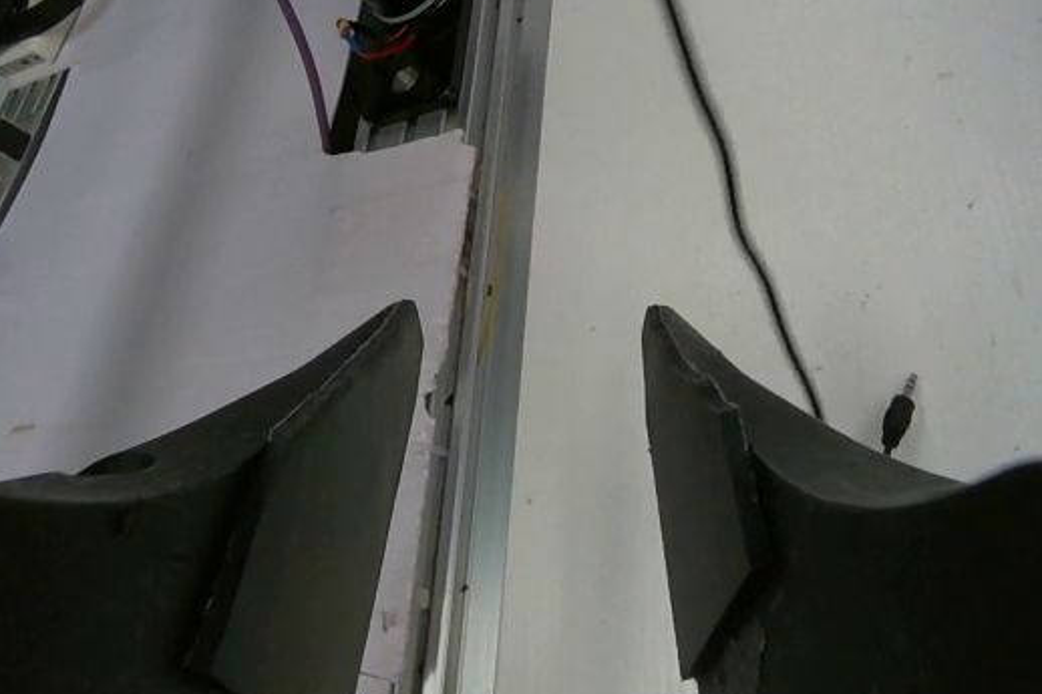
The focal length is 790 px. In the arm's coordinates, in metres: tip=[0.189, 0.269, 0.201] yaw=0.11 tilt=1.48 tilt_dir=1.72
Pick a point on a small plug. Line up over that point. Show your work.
Small plug: at (900, 411)
Spot straight below the gripper: (751, 535)
Offset right in the image ≈ 0.060 m
Offset up in the image ≈ 0.036 m
Image right, in the arm's axes = (cos(yaw), sin(yaw)) = (cos(0.11), sin(0.11)) = (0.994, 0.110)
Image up, in the arm's axes = (-sin(yaw), cos(yaw)) = (-0.110, 0.994)
Move = offset right × image right + offset up × image up = 0.060 × (0.994, 0.110) + 0.036 × (-0.110, 0.994) = (0.056, 0.042) m
Goal = tip + move = (0.189, 0.269) + (0.056, 0.042) = (0.245, 0.311) m
Distance to move = √(0.056² + 0.042²) = 0.070 m
Lined up before moving (within 0.02 m)? 0.070 ≥ 0.02, so no
